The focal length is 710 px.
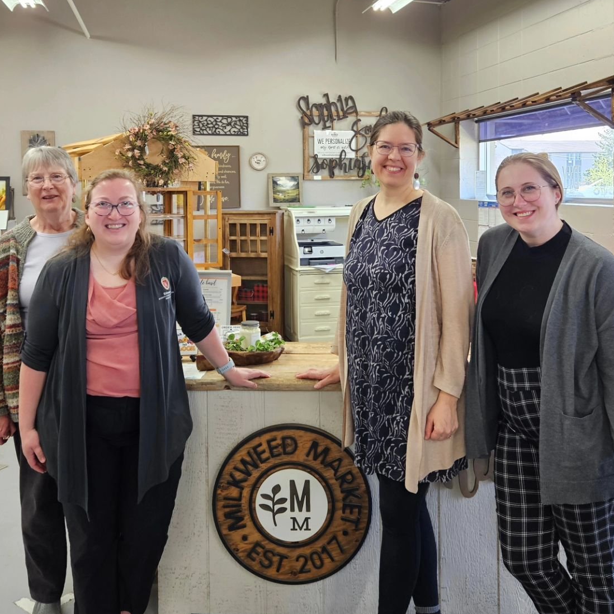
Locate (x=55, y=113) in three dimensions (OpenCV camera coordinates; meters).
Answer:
(-2.46, -1.89, 7.08)

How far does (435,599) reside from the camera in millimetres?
2152

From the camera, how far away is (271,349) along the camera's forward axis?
2.63 meters

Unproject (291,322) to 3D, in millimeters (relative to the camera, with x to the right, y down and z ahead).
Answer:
(-157, 166, 7279)

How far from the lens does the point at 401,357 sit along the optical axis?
1.90 m

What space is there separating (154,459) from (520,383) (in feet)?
3.44

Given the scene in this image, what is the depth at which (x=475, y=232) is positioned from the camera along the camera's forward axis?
699cm

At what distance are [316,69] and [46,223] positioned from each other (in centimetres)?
574

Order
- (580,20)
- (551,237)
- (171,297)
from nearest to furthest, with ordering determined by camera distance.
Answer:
(551,237) → (171,297) → (580,20)

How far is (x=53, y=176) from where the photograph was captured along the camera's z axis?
224 cm

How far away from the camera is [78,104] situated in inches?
279

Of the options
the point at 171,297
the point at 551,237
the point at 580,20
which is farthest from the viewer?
the point at 580,20

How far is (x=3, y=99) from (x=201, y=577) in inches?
237

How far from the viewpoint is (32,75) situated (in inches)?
277

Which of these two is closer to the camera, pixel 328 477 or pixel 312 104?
pixel 328 477

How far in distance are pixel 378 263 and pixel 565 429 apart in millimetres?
635

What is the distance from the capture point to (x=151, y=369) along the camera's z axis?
1998mm

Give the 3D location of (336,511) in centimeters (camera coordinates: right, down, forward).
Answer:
(10, 70, 239)

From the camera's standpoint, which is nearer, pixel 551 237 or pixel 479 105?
pixel 551 237

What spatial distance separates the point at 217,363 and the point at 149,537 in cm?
59

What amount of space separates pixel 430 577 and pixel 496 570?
40cm

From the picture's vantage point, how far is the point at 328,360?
8.93 ft

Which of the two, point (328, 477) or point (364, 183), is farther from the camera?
point (364, 183)
